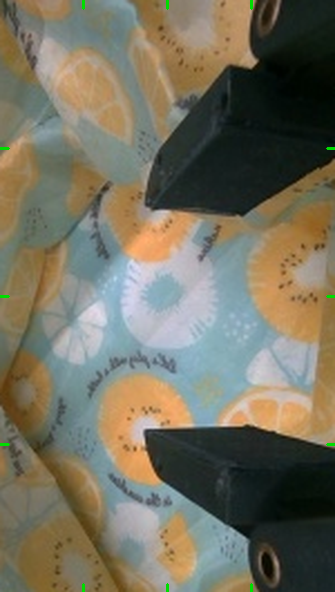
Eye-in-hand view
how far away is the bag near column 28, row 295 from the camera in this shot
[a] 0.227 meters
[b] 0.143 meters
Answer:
[a] 0.227 meters
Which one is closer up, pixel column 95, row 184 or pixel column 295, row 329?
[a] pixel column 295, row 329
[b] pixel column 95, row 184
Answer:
[a] pixel column 295, row 329
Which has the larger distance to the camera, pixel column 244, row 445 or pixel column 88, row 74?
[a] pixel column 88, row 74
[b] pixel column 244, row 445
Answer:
[a] pixel column 88, row 74
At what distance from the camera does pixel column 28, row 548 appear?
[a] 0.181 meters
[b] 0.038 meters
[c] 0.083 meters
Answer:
[a] 0.181 meters
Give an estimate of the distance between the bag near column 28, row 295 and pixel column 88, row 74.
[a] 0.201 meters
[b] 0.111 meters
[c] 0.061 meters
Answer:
[b] 0.111 meters
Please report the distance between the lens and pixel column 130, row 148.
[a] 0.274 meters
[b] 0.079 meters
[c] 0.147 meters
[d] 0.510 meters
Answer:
[c] 0.147 meters
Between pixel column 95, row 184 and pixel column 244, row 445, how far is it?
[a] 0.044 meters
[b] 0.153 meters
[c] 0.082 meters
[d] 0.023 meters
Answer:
[b] 0.153 meters
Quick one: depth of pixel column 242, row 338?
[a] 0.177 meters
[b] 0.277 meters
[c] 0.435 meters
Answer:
[a] 0.177 meters
